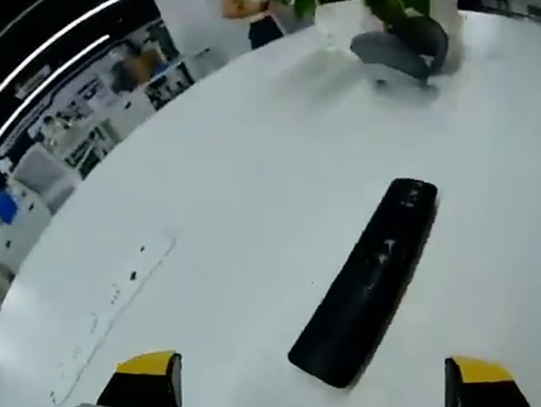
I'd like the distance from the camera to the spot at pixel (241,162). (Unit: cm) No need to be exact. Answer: 32
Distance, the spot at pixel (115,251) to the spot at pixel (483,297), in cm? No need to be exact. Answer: 38
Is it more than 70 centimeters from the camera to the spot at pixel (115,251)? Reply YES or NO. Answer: NO
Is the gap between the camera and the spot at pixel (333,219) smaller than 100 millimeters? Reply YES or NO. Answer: NO
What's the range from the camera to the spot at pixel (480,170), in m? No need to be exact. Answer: 0.18
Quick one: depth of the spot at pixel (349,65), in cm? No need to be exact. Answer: 44
